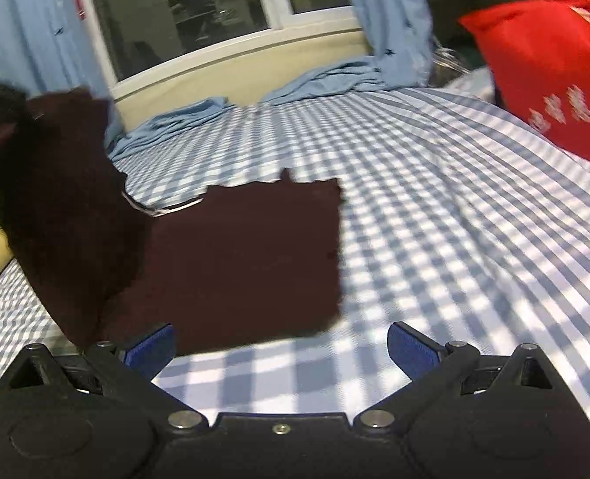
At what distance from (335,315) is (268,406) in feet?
0.31

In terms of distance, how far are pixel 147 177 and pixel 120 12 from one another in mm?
1067

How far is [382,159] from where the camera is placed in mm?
521

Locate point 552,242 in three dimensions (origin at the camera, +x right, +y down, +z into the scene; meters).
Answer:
(0.270, 0.001, 0.264)

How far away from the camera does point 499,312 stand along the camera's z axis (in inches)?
8.55

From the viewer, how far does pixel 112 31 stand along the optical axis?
1.15 metres

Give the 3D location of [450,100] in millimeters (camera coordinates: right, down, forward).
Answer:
(398, -354, 714)

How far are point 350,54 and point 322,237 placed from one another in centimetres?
120.3

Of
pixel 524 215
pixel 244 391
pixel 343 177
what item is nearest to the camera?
pixel 244 391

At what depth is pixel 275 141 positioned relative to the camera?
0.75 metres

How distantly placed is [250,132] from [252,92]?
538 mm

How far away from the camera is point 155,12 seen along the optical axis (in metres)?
1.15

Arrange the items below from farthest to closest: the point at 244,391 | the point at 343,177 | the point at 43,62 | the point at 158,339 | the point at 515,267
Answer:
1. the point at 43,62
2. the point at 343,177
3. the point at 515,267
4. the point at 244,391
5. the point at 158,339

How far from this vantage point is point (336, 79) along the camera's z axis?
111.9 centimetres

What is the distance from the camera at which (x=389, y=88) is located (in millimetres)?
948

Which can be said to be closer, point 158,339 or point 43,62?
point 158,339

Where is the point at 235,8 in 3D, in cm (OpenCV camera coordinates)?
(-26.0, -104.9, 119.8)

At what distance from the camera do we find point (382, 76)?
1016 mm

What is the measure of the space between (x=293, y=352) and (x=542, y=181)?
402 millimetres

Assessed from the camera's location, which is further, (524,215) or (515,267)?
(524,215)

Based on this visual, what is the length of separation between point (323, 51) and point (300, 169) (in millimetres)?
957

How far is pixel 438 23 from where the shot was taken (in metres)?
0.98

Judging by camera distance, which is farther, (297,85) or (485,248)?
(297,85)
